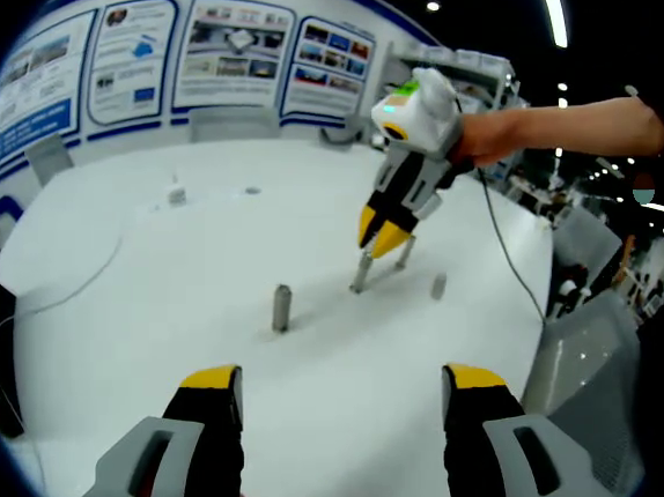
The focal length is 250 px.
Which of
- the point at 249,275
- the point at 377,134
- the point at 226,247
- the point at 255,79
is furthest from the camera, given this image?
the point at 255,79

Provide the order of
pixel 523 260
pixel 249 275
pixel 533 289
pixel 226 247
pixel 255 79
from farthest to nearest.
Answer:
pixel 255 79 → pixel 523 260 → pixel 533 289 → pixel 226 247 → pixel 249 275

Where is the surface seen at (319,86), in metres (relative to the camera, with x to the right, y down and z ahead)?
(-0.131, -1.630, 2.079)

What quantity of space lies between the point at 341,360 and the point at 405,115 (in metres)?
0.235

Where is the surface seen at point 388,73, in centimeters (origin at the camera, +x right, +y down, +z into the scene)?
(66.4, -214.1, 238.5)

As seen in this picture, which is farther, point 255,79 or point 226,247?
point 255,79

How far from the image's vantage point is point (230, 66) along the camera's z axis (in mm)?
1487

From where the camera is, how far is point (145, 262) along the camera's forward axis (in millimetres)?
264

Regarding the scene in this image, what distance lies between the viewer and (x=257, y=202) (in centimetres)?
46.6

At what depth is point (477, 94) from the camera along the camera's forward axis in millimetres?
2728

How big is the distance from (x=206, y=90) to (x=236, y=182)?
1692 millimetres

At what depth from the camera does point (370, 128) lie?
1413 mm

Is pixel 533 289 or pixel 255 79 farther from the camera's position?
pixel 255 79

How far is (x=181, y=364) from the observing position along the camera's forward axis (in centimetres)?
17.7

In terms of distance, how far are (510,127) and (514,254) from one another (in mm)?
492

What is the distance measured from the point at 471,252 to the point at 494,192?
1.212 m

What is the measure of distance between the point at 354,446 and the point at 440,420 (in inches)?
3.53

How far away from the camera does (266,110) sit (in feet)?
3.188

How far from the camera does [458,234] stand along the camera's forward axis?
0.555 metres

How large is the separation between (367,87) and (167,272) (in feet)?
9.499

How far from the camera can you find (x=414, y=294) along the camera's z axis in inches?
13.03

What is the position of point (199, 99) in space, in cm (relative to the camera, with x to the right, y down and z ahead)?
(-108.4, -121.4, 152.2)

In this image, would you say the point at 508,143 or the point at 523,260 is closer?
the point at 508,143
